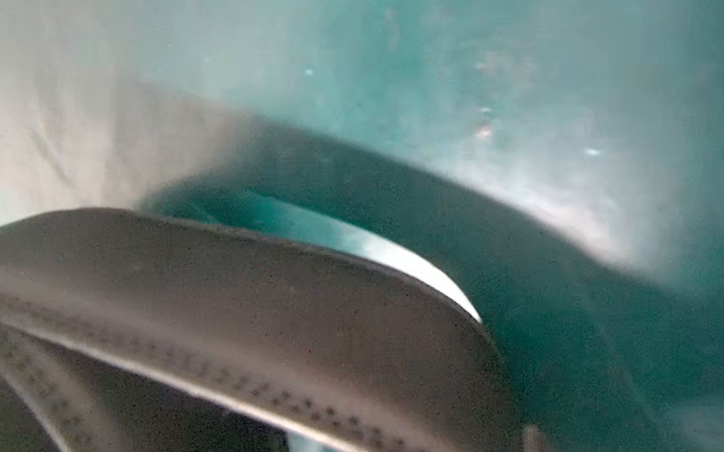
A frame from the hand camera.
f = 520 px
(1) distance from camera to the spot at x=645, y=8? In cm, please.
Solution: 7.0 centimetres
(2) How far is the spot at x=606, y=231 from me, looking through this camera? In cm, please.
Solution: 8.3 centimetres
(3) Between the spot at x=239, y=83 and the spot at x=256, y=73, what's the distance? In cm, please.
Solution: 0.6 centimetres
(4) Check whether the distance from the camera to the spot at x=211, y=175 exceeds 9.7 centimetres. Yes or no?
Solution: yes
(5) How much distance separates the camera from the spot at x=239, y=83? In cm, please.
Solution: 12.9 centimetres
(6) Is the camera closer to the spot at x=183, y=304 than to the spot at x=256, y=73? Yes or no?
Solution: yes
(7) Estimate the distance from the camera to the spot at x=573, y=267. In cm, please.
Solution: 8.8 centimetres
